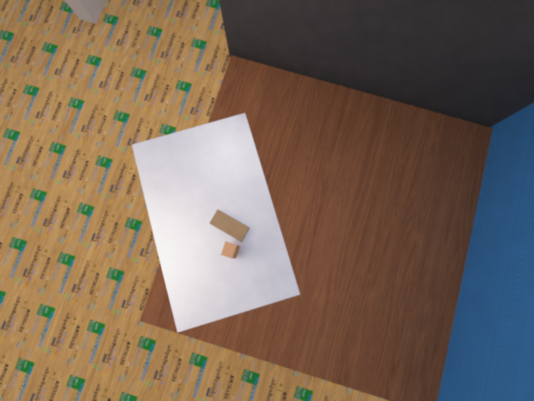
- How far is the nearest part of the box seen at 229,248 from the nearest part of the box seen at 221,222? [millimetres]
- Roughly 11 millimeters
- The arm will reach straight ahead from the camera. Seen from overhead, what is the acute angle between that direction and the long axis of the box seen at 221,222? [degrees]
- Roughly 60°
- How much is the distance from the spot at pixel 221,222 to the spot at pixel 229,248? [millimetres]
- Roughly 118 millimeters
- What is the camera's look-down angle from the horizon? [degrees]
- Roughly 81°
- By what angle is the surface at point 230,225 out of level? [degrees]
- Roughly 0°
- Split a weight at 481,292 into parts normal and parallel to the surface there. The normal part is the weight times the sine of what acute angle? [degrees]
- Roughly 0°
